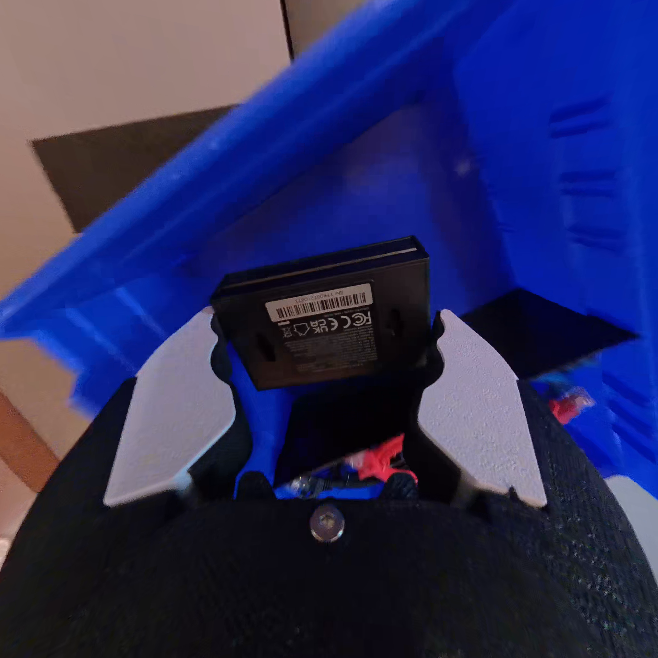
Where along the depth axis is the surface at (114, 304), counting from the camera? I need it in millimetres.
134
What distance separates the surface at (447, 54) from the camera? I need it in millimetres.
109
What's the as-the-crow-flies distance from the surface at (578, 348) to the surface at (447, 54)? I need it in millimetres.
136
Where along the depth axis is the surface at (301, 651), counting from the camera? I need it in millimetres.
38
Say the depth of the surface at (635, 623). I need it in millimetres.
43
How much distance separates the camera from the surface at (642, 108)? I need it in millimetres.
80
